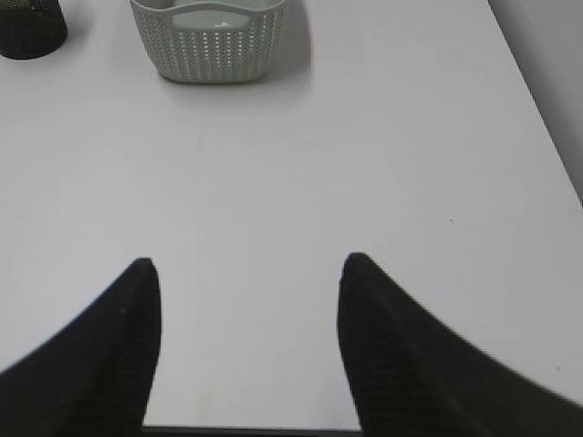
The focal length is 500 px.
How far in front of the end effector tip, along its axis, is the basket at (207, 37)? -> 13.8 inches
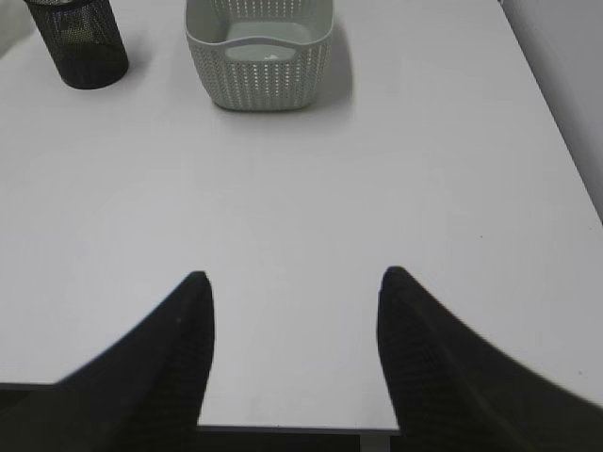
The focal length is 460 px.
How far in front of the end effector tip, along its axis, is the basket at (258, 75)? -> 14.1 inches
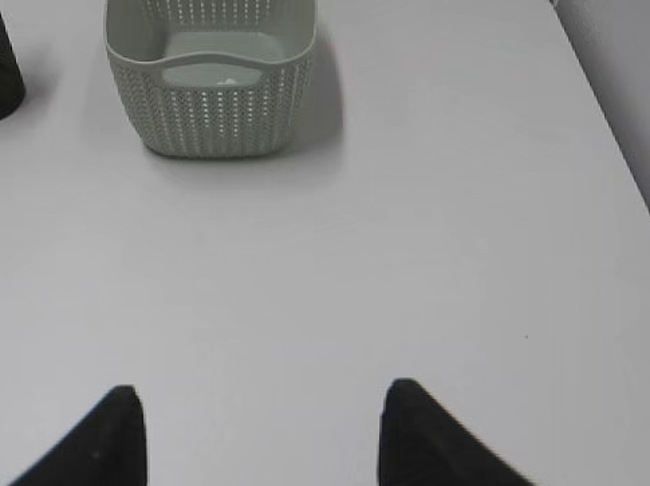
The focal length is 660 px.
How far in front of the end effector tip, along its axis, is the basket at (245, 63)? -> 14.1 inches
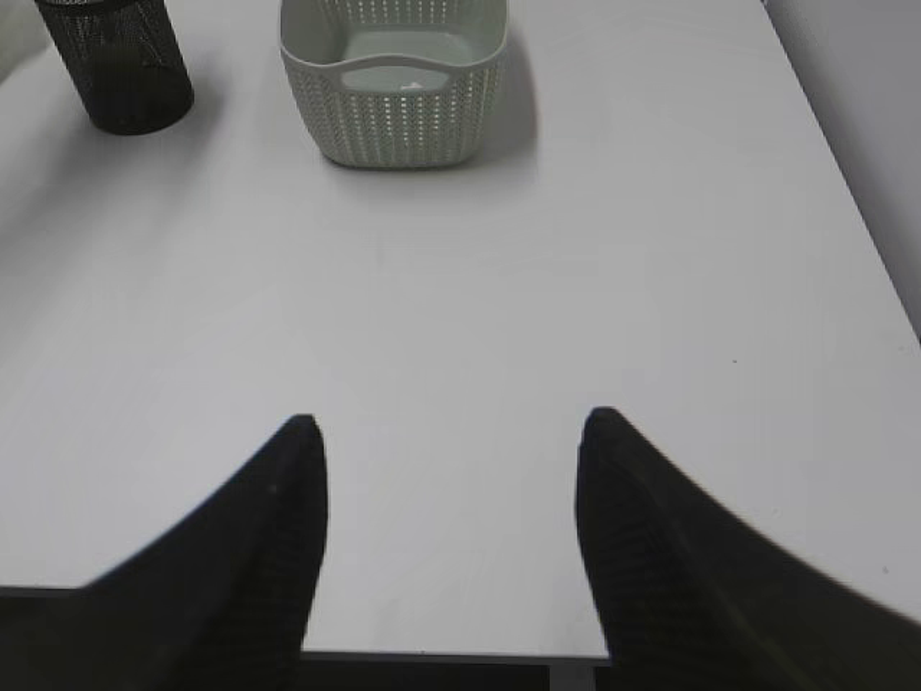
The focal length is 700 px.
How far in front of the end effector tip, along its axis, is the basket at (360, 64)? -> 13.9 inches
